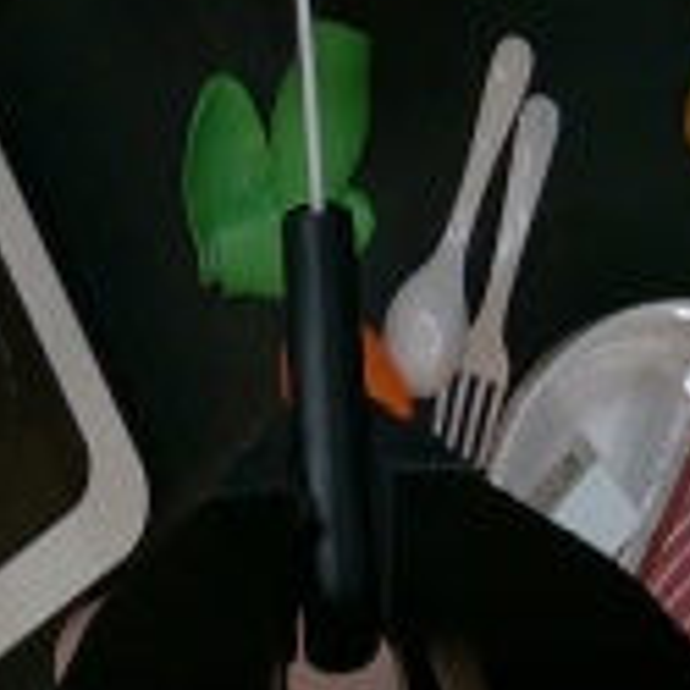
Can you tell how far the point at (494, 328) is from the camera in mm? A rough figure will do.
321mm.
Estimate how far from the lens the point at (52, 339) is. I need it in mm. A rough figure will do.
305mm.
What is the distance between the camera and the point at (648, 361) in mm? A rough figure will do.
306mm.
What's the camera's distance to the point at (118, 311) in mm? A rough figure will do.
335mm.
